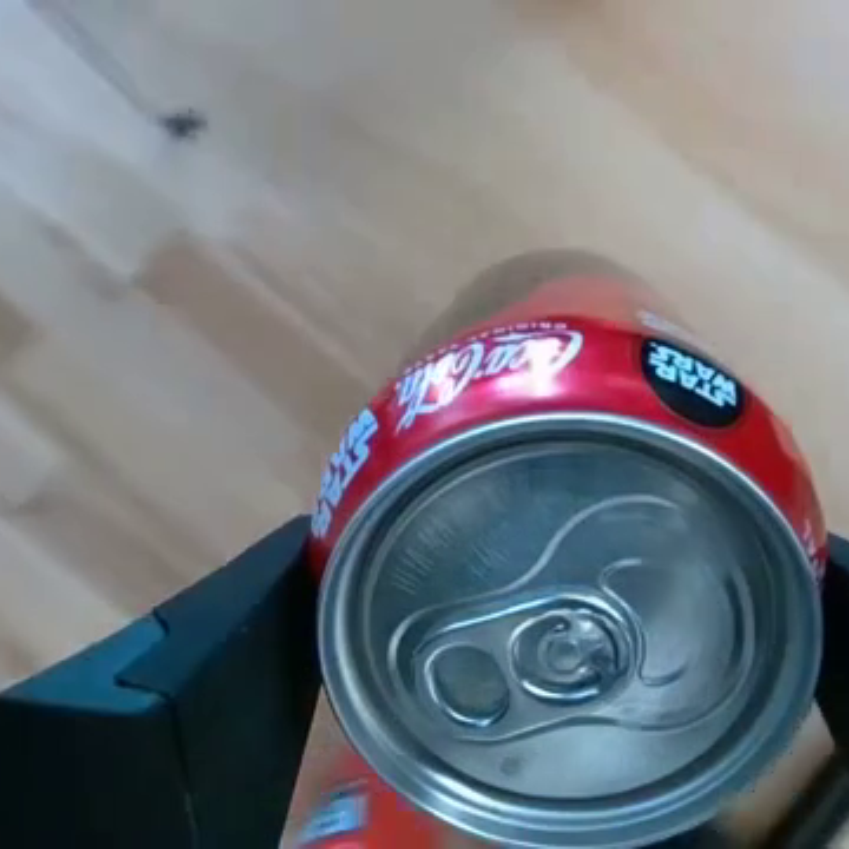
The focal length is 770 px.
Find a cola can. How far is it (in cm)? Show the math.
Location: (567, 550)
Opposite edges: (378, 395), (758, 775)
Size in the image = √((758 − 378)² + (775 − 395)²) = 537 px
Actual size ≈ 6.1 cm
Distance from the camera = focal length × actual size ÷ size in the image = 770 × 6.1 ÷ 537 = 8.7 cm
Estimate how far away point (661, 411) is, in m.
0.08
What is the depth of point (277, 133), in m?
0.39
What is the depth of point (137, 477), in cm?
38.6
